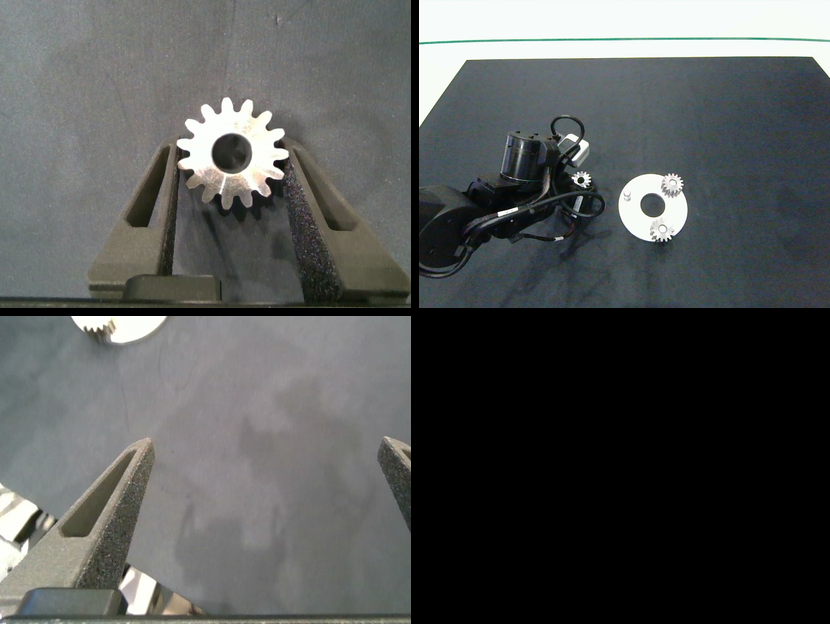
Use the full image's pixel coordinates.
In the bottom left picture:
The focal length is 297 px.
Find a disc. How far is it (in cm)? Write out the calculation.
Location: (140, 318)
Opposite edges: (73, 320), (164, 320)
Span in pixels = 164 − 73 = 91 px
Physical span ≈ 11.7 cm
Depth = focal length × physical span ÷ span in pixels = 297 × 11.7 ÷ 91 = 38.2 cm
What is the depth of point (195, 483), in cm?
36.6
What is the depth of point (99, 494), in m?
0.09
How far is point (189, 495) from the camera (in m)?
0.36
